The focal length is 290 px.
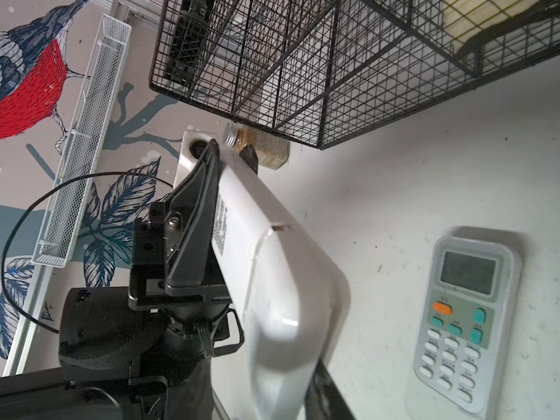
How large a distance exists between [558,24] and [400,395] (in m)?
0.29

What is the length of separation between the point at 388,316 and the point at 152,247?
8.73 inches

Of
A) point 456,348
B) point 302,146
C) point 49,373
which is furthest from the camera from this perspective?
point 302,146

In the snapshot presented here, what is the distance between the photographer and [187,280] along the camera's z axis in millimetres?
173

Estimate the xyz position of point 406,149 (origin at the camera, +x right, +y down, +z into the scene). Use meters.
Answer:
(0.129, -0.059, 0.311)

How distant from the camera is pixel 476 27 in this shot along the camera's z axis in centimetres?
21.5

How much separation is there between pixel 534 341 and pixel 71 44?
829 mm

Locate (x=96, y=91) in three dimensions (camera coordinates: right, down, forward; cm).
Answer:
(-37.0, -22.3, 55.8)

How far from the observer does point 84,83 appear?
54.1 centimetres

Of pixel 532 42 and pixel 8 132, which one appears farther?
pixel 8 132

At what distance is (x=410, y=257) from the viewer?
0.918ft

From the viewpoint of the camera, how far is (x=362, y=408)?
28.9 centimetres

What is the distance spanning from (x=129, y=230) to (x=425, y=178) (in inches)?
23.46

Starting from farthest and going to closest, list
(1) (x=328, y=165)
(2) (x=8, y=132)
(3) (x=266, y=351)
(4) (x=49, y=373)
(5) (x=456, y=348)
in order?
(2) (x=8, y=132)
(1) (x=328, y=165)
(4) (x=49, y=373)
(5) (x=456, y=348)
(3) (x=266, y=351)

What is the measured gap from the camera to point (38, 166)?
21.98 inches

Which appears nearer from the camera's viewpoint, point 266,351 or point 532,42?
point 266,351

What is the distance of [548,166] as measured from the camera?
8.14 inches

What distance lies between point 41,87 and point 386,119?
2.186 ft

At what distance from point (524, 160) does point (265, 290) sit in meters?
0.23

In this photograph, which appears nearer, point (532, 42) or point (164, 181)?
point (532, 42)

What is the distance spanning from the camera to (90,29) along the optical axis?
1.993ft

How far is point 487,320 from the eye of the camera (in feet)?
0.67

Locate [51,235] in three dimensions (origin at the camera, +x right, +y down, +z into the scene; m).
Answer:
(-0.417, 0.044, 0.505)
